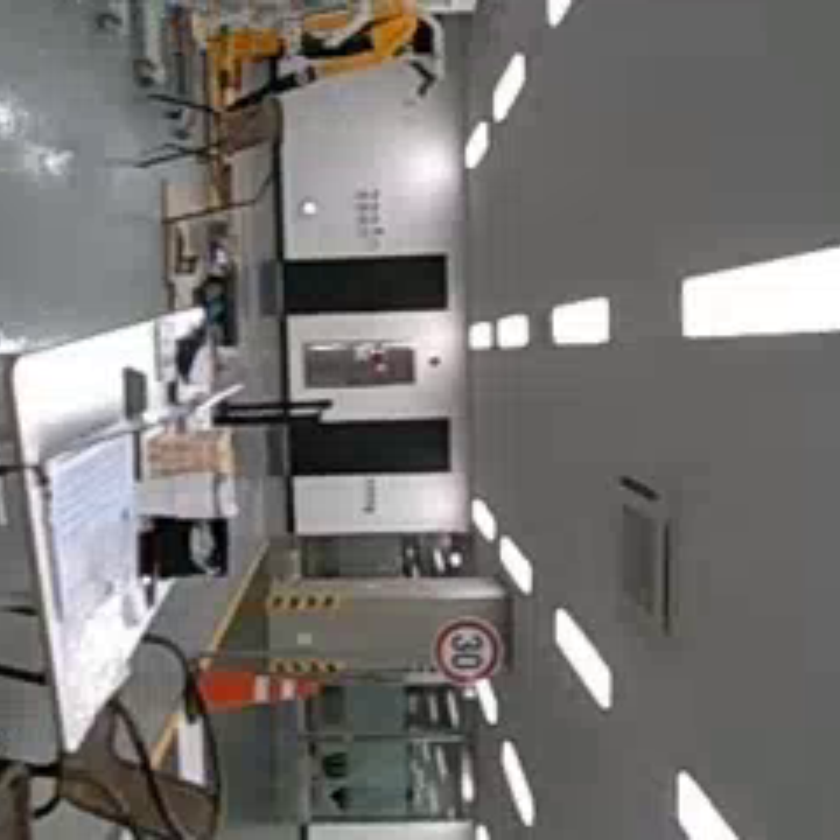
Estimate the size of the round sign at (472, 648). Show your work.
Actual size ≈ 45.3 cm
Edge pixels: (437, 666), (500, 635)
Size in the image = √((500 − 437)² + (666 − 635)²) = 70 px
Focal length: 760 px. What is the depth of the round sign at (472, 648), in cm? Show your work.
Distance = focal length × actual size ÷ size in the image = 760 × 45.3 ÷ 70 = 491.8 cm
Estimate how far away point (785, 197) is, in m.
2.757
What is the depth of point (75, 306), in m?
3.176
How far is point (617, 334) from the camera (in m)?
4.609
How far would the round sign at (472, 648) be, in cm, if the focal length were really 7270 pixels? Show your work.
Distance = focal length × actual size ÷ size in the image = 7270 × 45.3 ÷ 70 = 4704.7 cm
